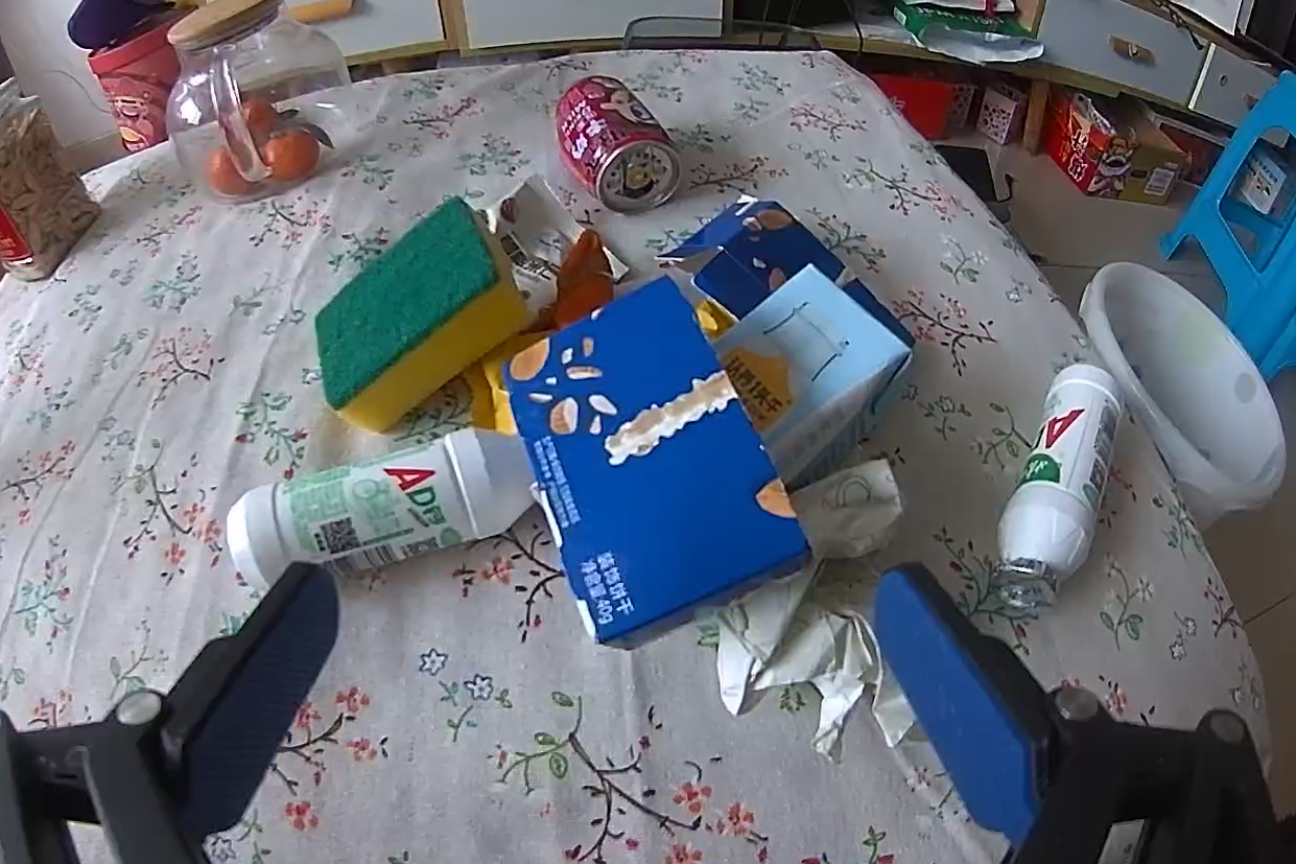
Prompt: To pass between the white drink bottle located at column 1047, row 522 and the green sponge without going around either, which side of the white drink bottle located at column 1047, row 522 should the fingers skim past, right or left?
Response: Left.

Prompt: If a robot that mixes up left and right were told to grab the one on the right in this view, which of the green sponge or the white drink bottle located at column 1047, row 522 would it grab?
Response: The green sponge.

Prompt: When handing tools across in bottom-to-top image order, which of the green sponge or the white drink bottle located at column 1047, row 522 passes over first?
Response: The white drink bottle.

